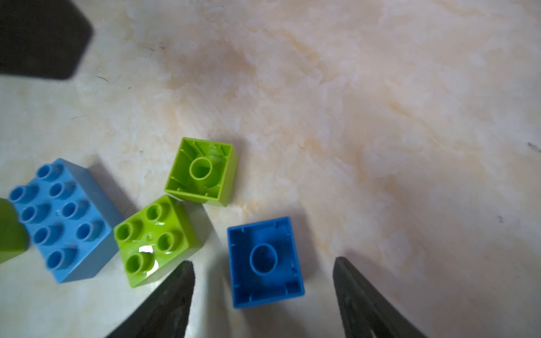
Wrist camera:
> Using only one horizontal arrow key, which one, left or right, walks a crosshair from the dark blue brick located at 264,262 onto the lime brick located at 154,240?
left
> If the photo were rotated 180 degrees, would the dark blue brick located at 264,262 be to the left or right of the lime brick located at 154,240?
left
